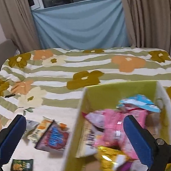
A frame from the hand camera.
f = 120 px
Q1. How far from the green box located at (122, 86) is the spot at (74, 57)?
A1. About 0.901 m

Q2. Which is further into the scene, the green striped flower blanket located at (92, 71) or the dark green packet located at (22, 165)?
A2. The green striped flower blanket

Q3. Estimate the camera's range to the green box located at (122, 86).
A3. About 0.373 m

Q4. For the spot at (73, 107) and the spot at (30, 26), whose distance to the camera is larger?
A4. The spot at (30, 26)

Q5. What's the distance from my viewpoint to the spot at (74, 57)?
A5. About 1.194 m

